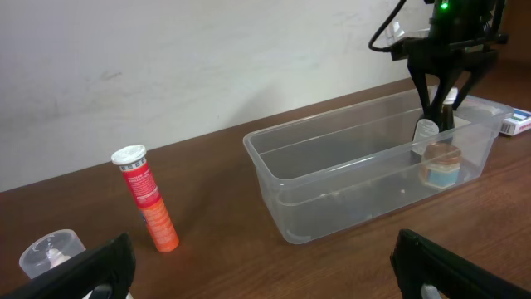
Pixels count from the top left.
Along the gripper's pointing direction, the small jar seen at (441, 157) lies ahead of the fingertips by 22 centimeters.
The lateral correction needed for the small jar seen at (441, 157) is to the right.
The left/right displacement of the box seen at (333, 157) relative to the tool tip is 10 centimeters to the right.
Ignoring sideways offset, the box seen at (333, 157) is ahead of the fingertips along the gripper's axis by 30 centimeters.
